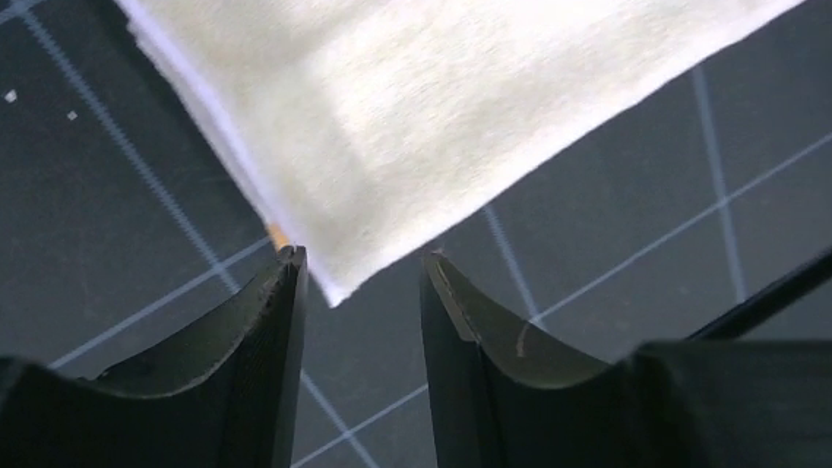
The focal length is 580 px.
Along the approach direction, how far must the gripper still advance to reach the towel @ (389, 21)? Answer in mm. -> 75 mm.
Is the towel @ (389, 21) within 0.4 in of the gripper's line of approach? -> Nope.
